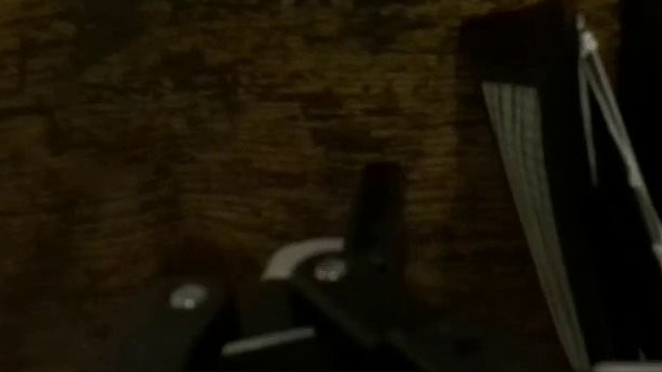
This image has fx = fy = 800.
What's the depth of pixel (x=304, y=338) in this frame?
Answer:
11.6 centimeters
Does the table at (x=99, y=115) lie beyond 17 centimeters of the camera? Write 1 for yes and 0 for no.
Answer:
1
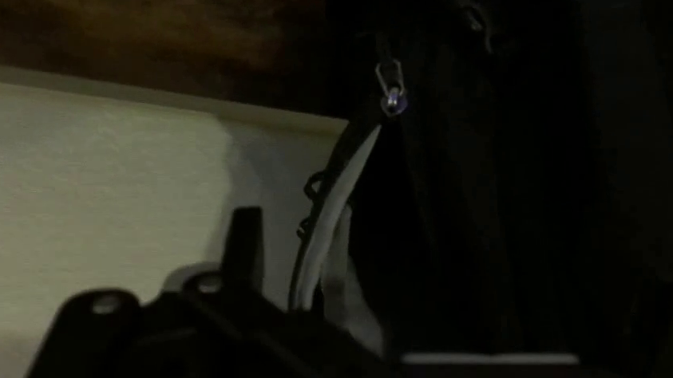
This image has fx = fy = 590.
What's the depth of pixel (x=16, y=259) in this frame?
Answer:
34.2 centimeters
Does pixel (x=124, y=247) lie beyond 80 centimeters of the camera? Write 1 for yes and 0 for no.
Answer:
0
